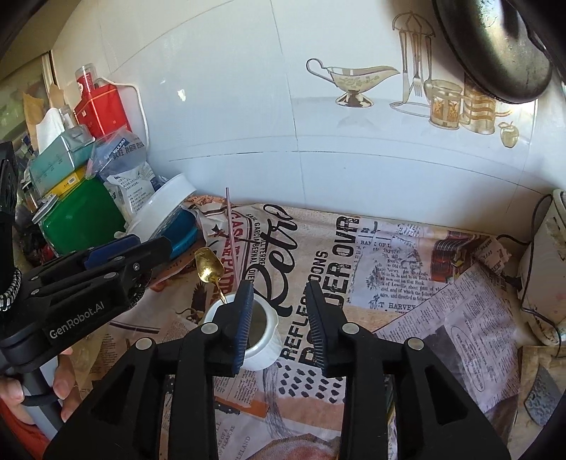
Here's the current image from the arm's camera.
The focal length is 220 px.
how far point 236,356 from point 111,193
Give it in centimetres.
About 46 centimetres apart.
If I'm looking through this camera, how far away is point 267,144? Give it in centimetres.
Roughly 37 centimetres.
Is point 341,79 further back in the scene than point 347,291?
No
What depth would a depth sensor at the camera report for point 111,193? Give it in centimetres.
I'd estimate 36 centimetres.
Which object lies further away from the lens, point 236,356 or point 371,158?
Point 371,158 is further.
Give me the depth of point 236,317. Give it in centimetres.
It's roughly 9 centimetres from the lens.
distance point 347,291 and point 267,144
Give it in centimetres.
Around 29 centimetres.
